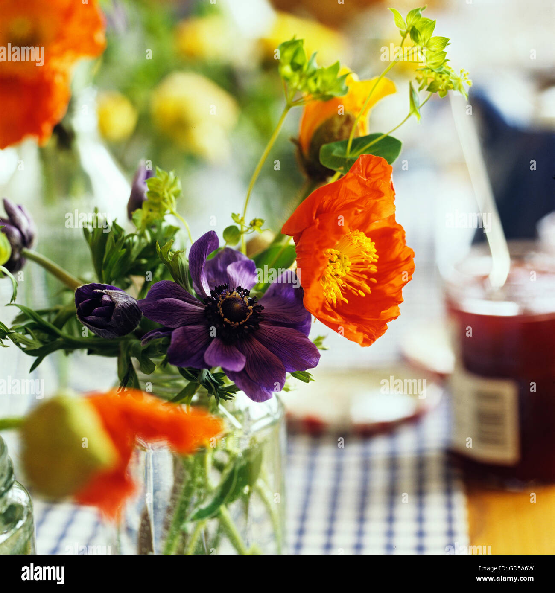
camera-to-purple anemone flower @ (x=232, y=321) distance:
39.5 centimeters
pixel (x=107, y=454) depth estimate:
42.5 centimeters
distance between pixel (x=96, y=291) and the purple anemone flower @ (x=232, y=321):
5.3 centimeters
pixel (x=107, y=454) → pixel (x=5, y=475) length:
4.9 centimeters
